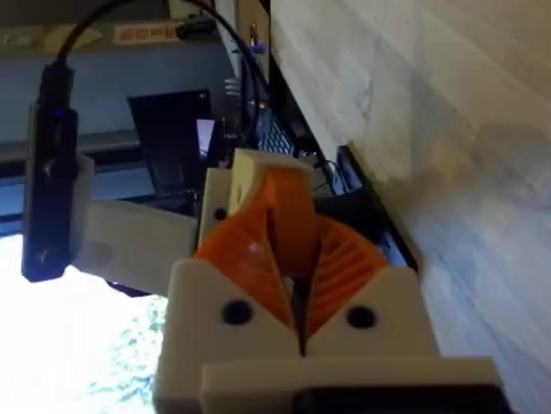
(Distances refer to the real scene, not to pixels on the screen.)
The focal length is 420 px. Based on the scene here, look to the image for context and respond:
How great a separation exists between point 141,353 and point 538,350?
11.852 ft

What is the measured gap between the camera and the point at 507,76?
23.4 cm

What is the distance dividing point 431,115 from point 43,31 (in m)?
3.767

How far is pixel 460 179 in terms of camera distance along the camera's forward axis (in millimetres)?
293

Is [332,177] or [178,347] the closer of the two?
[178,347]

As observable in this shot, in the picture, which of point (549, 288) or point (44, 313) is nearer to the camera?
point (549, 288)

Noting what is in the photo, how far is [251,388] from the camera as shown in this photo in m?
0.106

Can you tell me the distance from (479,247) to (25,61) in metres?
3.603

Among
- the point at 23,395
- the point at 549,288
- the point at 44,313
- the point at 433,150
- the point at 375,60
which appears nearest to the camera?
the point at 549,288

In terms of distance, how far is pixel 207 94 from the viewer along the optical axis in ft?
6.396

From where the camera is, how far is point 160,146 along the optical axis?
6.761 feet

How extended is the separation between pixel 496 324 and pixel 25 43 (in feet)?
12.497

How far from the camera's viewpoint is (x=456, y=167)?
29.7 centimetres

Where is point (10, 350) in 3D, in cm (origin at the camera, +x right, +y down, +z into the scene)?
(-190.3, 103.1, 312.6)

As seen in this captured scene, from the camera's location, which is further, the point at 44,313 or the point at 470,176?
the point at 44,313

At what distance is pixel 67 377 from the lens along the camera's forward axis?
319.2 cm

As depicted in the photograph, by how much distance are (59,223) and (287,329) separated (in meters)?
0.224

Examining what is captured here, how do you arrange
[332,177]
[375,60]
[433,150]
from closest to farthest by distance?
1. [433,150]
2. [375,60]
3. [332,177]

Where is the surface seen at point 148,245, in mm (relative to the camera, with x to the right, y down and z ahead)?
(-97, 29, 327)

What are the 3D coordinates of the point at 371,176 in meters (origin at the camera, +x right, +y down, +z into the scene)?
(0.104, -0.033, 0.452)

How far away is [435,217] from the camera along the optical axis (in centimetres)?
33.5

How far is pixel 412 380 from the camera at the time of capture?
107mm

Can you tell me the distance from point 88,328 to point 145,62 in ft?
6.915
